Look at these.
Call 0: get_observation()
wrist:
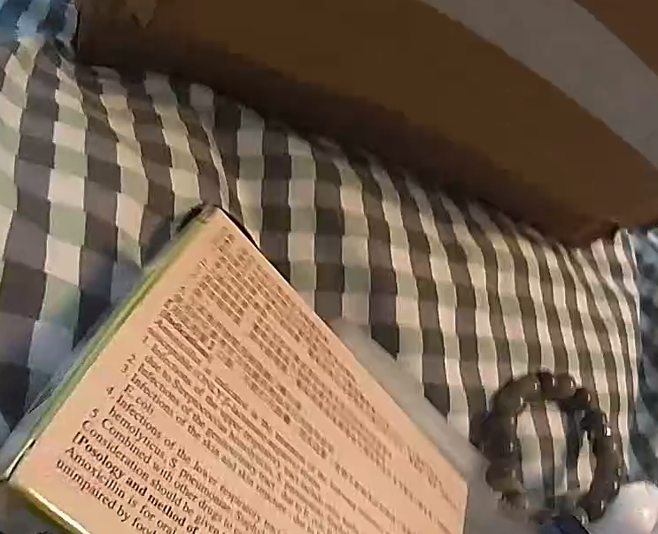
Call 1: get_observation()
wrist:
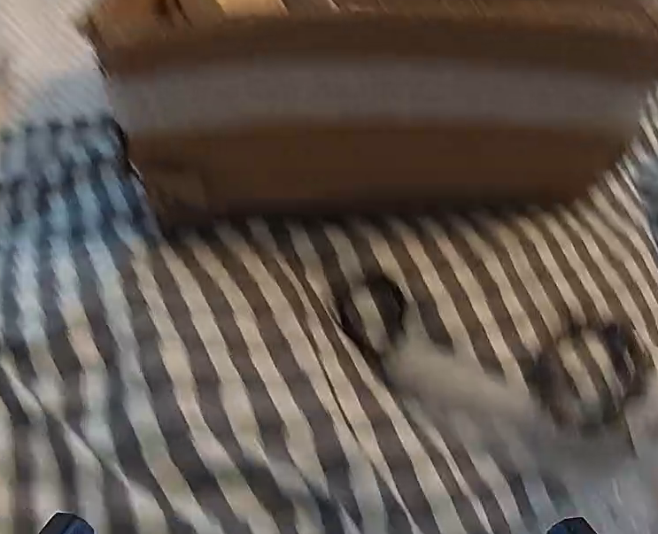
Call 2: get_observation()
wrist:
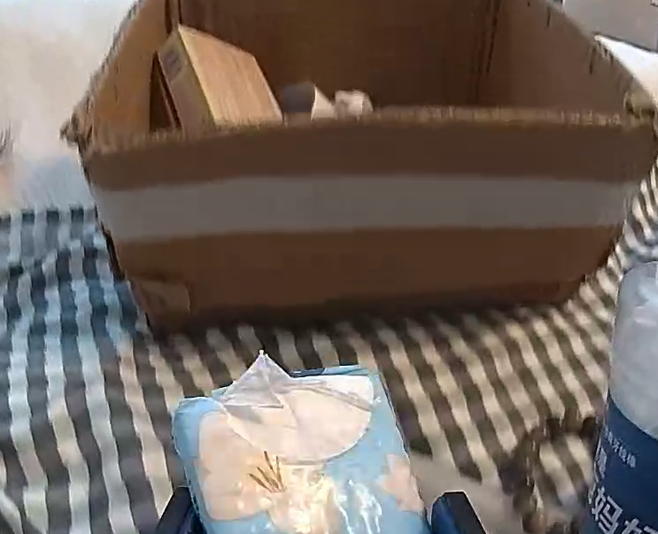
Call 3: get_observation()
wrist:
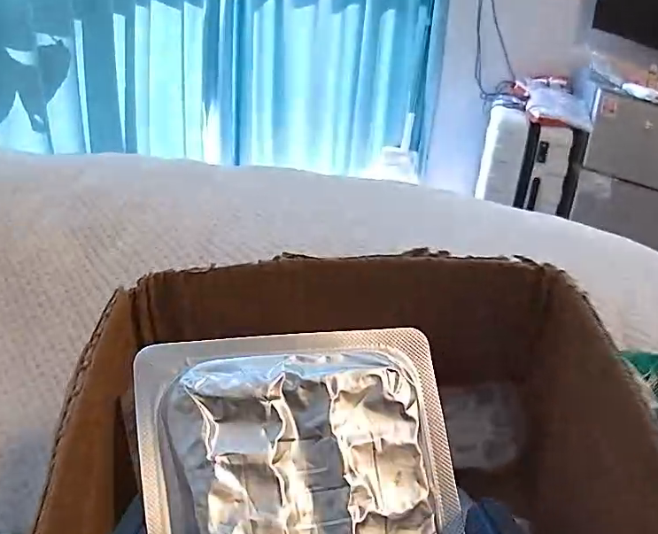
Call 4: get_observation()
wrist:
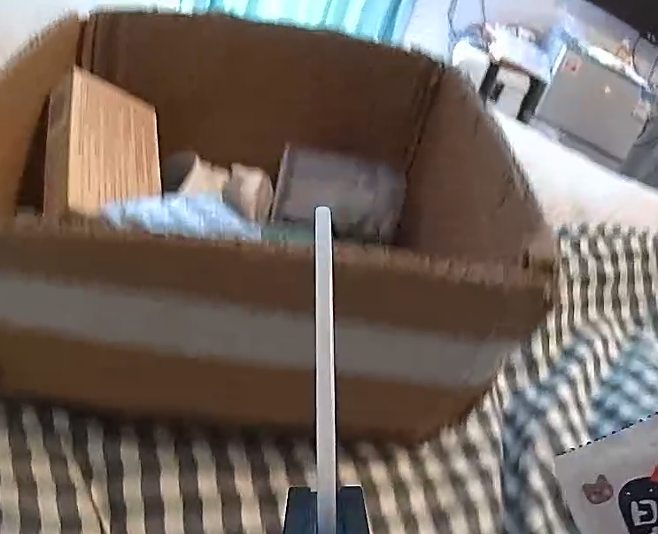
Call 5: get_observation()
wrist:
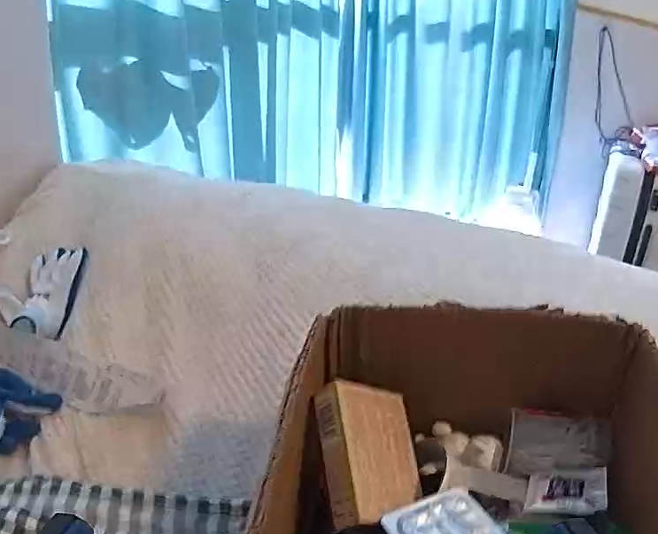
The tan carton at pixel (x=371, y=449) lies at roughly 35.4cm from the camera.
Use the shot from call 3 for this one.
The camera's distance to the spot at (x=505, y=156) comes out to 172.6cm.
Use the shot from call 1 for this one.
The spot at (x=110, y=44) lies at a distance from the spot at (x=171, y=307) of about 10.9cm.
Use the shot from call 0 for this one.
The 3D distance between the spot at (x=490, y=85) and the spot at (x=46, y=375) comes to 15.8cm.
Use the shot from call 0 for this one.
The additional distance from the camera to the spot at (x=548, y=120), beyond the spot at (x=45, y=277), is 8.5cm.
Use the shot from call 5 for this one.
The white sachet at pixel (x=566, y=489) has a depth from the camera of 35.2cm.
